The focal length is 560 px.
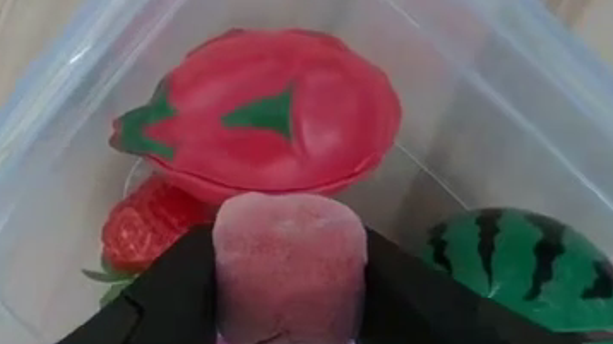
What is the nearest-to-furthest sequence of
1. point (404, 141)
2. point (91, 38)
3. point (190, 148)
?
point (190, 148) → point (91, 38) → point (404, 141)

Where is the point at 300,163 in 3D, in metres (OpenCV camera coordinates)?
(-0.002, -0.002, 0.136)

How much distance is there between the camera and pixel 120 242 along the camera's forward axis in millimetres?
150

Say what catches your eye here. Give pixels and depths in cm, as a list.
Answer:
- small pink cylinder (285, 276): 8.7 cm
- tupperware (14, 207): 17.0 cm

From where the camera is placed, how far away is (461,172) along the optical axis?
0.193 meters

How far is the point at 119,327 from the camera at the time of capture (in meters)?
0.064

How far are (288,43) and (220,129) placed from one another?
0.091 ft

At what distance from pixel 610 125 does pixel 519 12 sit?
50 millimetres

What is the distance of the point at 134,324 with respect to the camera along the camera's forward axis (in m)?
0.065

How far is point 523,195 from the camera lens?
0.651ft

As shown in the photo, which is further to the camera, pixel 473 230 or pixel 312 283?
pixel 473 230

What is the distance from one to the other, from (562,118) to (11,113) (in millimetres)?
180

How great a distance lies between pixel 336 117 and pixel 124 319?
0.083 m

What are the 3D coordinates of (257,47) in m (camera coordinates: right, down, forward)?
(-0.012, -0.031, 0.135)

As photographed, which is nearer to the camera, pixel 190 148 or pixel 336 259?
pixel 336 259

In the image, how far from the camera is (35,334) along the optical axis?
0.587ft

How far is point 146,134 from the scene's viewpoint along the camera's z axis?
0.135 metres

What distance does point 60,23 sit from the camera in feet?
0.533
